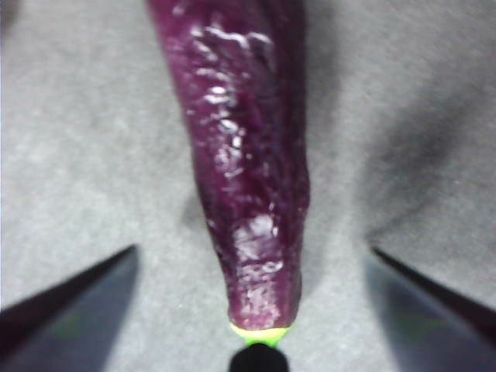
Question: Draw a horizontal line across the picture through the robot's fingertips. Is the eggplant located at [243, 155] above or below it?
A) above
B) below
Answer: A

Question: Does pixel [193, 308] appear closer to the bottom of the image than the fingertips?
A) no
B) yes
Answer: B

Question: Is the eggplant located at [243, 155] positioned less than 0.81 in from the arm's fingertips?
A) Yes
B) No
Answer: B

